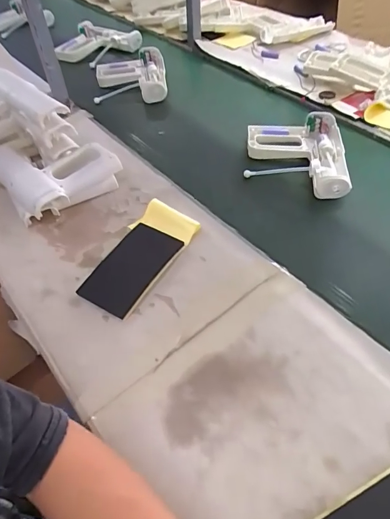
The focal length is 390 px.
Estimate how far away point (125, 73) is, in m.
0.984
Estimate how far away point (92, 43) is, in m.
1.119
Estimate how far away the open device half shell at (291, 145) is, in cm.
74.7
